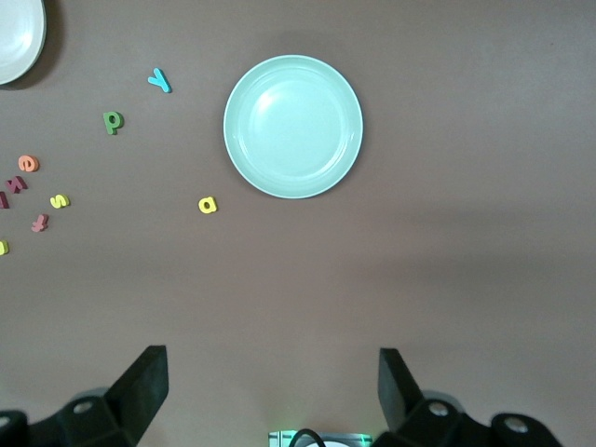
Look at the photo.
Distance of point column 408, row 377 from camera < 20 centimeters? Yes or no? Yes.
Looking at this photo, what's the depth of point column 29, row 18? 0.503 meters.
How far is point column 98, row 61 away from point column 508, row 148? 0.618 meters.
